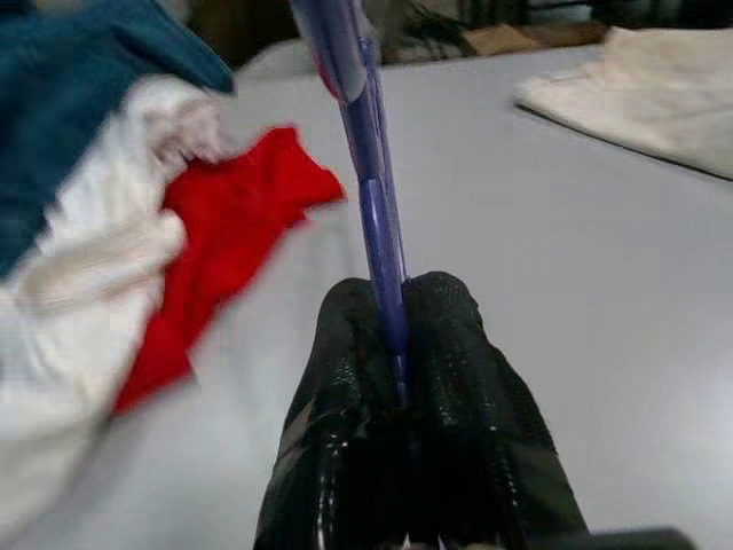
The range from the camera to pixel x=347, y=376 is 6.5 centimetres.
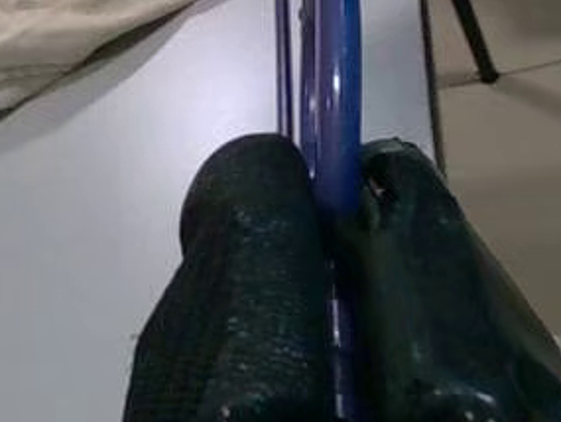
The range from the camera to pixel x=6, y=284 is 39.3 centimetres.
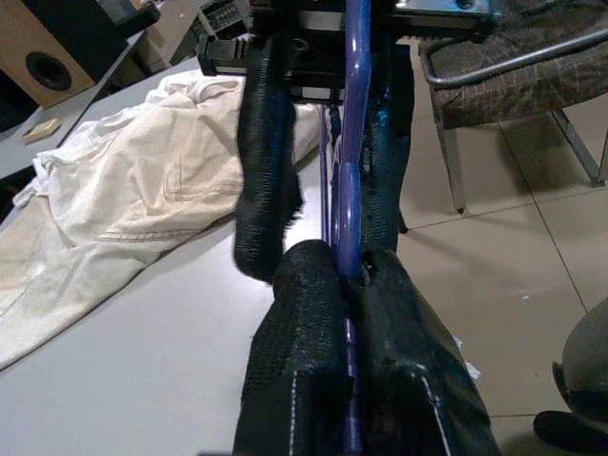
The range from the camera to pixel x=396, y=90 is 14.0 centimetres.
